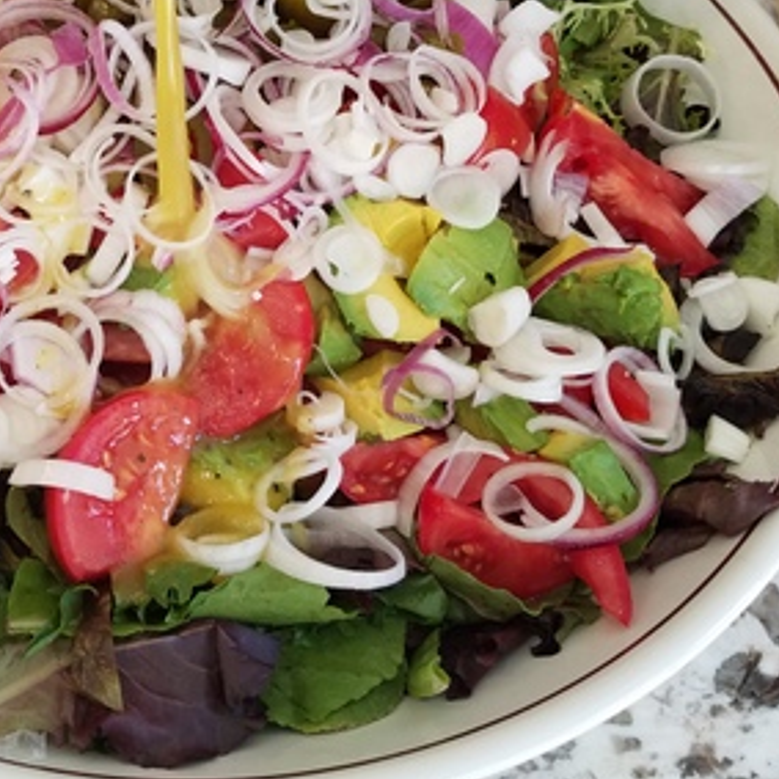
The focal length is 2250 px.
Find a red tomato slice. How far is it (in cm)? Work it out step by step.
Pixel: (136, 472)
Opposite edges: (75, 582), (169, 383)
Size in the image = sqrt((169 - 75)^2 + (582 - 383)^2) = 220 px
Physical size: about 4.8 cm
Distance = focal length * physical size / size in the image = 2250 * 4.8 / 220 = 49.1 cm
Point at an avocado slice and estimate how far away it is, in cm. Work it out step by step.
Pixel: (609, 295)
Opposite edges: (527, 273), (678, 315)
Size in the image = sqrt((678 - 527)^2 + (315 - 273)^2) = 157 px
Physical size: about 3.7 cm
Distance = focal length * physical size / size in the image = 2250 * 3.7 / 157 = 53.0 cm
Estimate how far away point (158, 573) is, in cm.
48.6
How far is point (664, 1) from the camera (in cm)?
60.3
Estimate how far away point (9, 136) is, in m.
0.545
